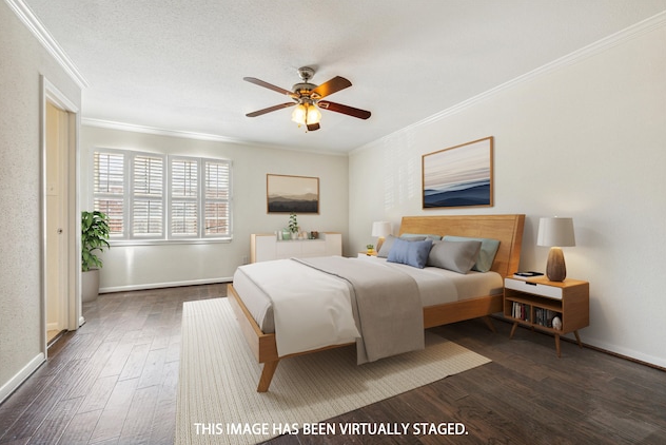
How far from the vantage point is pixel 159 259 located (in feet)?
16.4

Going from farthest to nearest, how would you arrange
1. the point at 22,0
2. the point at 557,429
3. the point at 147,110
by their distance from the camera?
the point at 147,110 → the point at 22,0 → the point at 557,429

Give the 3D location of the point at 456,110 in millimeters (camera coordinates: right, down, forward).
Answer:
(1711, -1550, 3992)

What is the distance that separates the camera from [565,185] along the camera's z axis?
2.90 meters

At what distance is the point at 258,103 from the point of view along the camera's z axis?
385cm

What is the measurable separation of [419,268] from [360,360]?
1416 mm

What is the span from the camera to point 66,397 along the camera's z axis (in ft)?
6.29

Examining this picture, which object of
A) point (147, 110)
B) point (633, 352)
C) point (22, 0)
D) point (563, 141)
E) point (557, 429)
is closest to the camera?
point (557, 429)

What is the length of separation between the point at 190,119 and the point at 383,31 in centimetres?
335

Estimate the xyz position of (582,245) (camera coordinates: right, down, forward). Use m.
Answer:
(2.40, 0.22, 2.78)

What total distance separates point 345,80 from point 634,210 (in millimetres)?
2677

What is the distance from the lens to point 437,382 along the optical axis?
212 centimetres

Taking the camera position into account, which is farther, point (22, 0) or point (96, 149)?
point (96, 149)

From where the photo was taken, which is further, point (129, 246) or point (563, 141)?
point (129, 246)

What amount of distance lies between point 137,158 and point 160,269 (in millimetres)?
1929

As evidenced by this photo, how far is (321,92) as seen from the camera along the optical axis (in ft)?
8.96

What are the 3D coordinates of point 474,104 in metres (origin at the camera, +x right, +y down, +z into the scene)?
(1.85, -1.54, 3.78)

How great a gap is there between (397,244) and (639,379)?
2.33m

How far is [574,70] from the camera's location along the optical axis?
2818 millimetres

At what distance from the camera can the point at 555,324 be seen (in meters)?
2.55

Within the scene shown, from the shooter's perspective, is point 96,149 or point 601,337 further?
point 96,149

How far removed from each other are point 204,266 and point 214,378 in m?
3.54

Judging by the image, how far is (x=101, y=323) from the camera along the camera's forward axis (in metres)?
3.29
